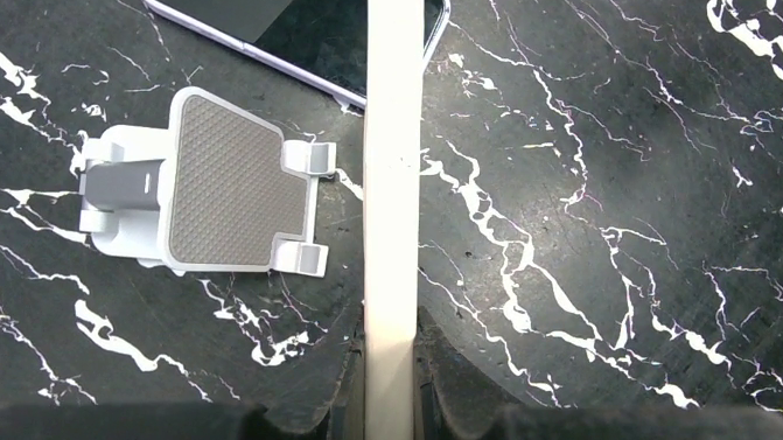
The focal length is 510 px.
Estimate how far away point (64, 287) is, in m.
0.257
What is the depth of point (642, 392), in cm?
29.3
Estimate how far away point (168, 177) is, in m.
0.169
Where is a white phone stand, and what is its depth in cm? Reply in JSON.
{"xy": [197, 189], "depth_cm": 18.1}
